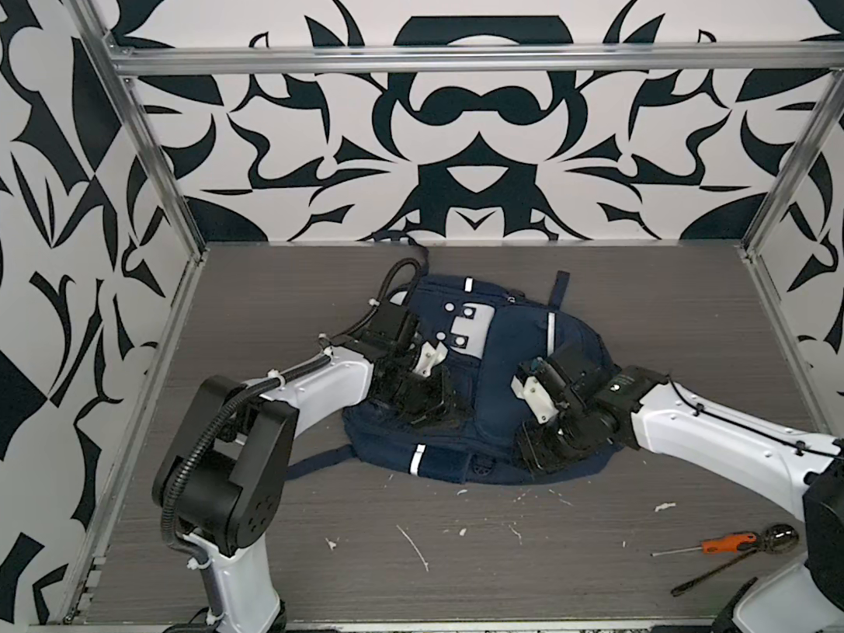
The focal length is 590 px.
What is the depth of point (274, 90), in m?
1.024
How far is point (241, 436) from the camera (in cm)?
54.7
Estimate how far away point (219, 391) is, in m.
0.523
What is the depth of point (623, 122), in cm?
108.3
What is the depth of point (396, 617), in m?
0.794
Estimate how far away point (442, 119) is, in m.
1.084
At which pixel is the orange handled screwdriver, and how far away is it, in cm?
(715, 546), 83.6 cm
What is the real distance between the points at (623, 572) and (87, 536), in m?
0.809
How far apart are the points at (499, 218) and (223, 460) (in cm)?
85.7
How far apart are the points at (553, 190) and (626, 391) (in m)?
0.652
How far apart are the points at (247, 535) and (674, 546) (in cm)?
62.3
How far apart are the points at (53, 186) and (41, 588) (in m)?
0.562
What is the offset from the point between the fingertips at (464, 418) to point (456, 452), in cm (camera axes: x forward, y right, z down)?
-1.3, -1.2, 5.0
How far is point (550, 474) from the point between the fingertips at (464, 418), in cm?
15.3
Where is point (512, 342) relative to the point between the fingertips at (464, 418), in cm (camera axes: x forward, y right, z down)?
6.6, 8.2, -11.4
